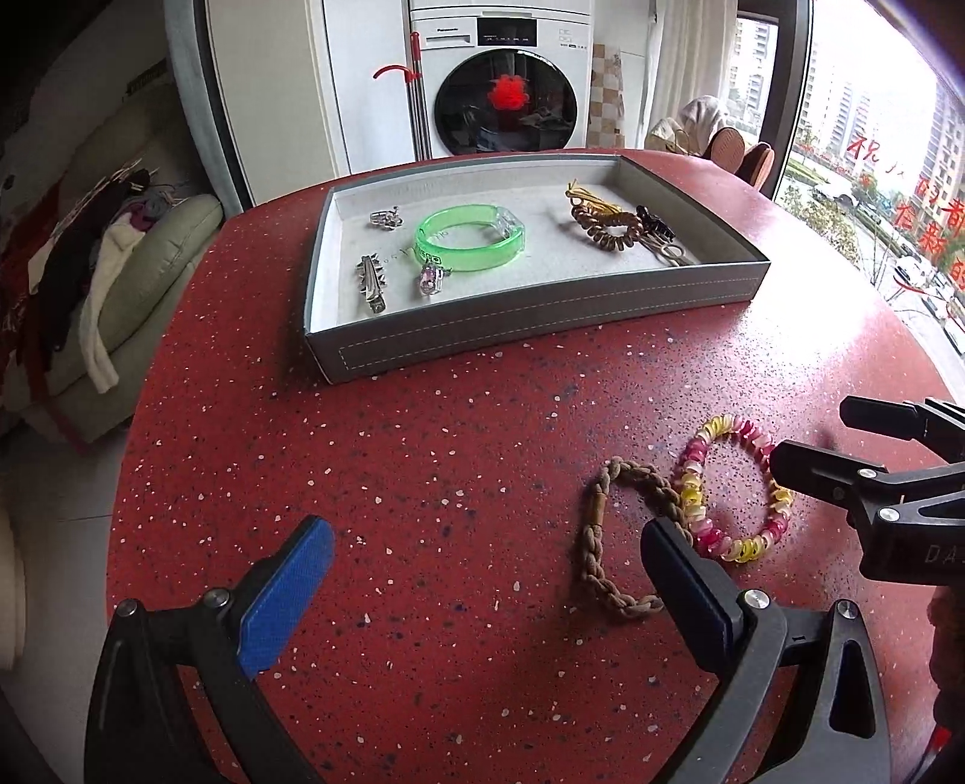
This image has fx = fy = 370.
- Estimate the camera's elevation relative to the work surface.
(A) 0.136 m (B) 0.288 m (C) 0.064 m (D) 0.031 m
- A
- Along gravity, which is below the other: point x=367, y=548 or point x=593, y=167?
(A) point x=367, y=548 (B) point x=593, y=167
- A
